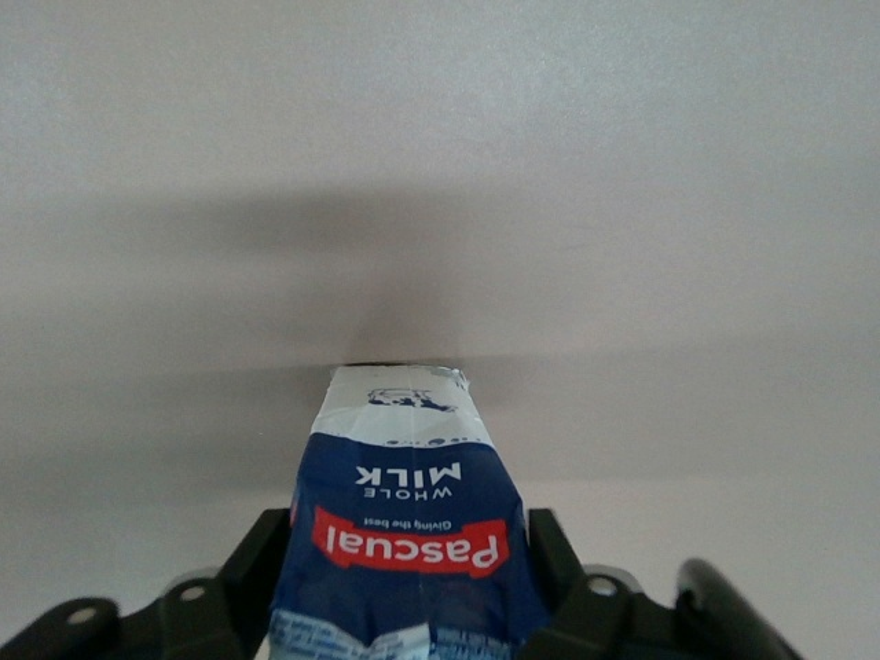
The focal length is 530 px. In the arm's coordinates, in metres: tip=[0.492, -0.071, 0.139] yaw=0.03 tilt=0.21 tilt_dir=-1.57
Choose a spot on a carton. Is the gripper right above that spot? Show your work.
Carton: pixel (406, 516)
Where the gripper would land: (422, 359)
Offset right in the image ~ 0.002 m
Offset up in the image ~ 0.027 m (as if seen from straight overhead; perspective puts the point's pixel below the landing spot)
Image right, in the arm's axes = (cos(yaw), sin(yaw)) = (cos(0.03), sin(0.03)) = (1.000, 0.030)
Image up, in the arm's axes = (-sin(yaw), cos(yaw)) = (-0.030, 1.000)
Move = offset right * image right + offset up * image up = 0.002 * (1.000, 0.030) + 0.027 * (-0.030, 1.000) = (0.001, 0.027) m
New position = tip + move = (0.492, -0.071) + (0.001, 0.027) = (0.493, -0.044) m
Distance to move = sqrt(0.001**2 + 0.027**2) = 0.027 m
Lined up (within 0.02 m)? 0.027 >= 0.02, so no
